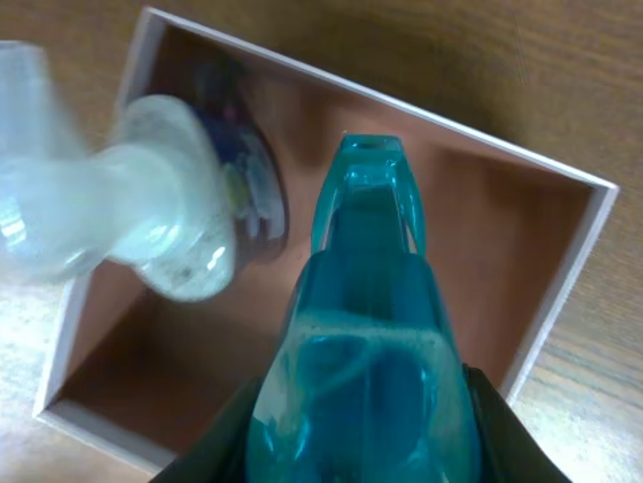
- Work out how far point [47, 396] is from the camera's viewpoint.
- approx. 208 mm
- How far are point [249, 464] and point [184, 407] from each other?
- approx. 202 mm
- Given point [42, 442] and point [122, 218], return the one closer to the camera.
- point [122, 218]
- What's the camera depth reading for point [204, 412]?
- approx. 251 mm
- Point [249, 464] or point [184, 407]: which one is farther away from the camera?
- point [184, 407]
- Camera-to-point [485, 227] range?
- approx. 247 mm
